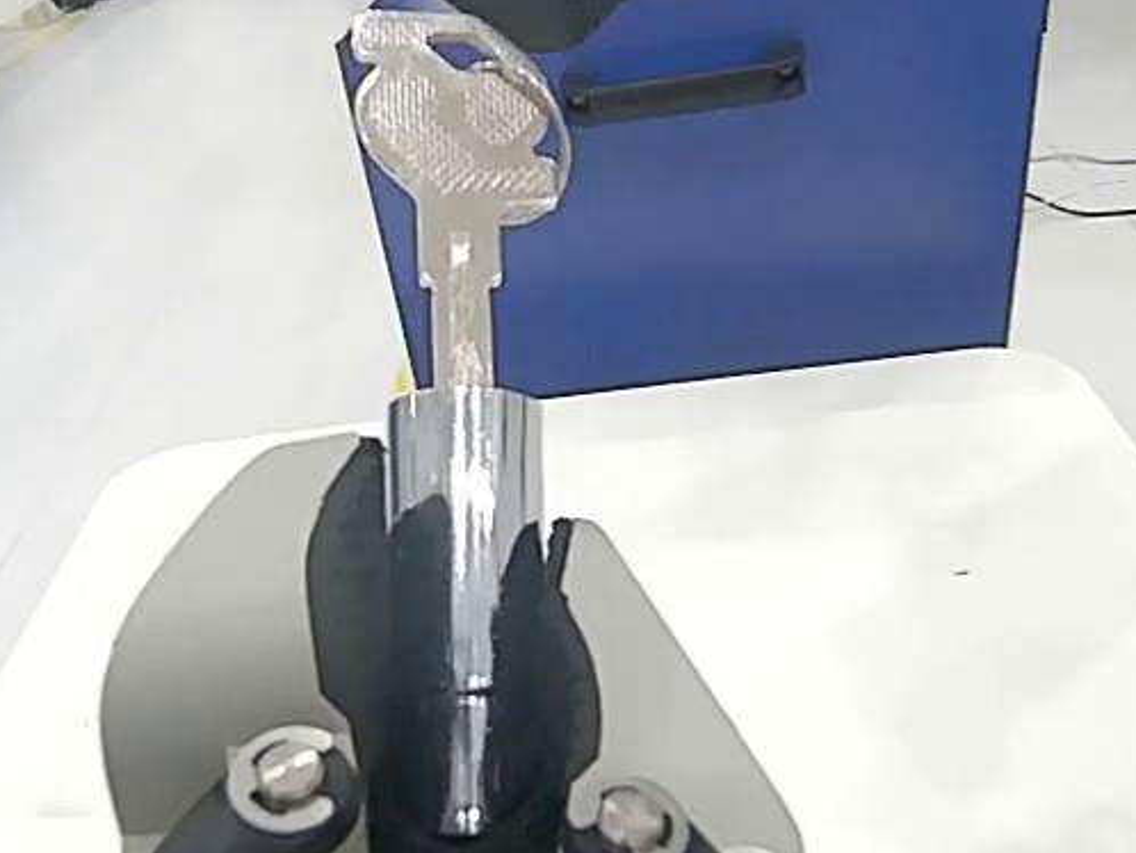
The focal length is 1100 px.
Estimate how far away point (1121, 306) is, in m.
1.809
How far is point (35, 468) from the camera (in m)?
2.009
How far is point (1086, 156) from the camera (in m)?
2.290
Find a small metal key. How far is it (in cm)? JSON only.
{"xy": [452, 128], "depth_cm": 13.7}
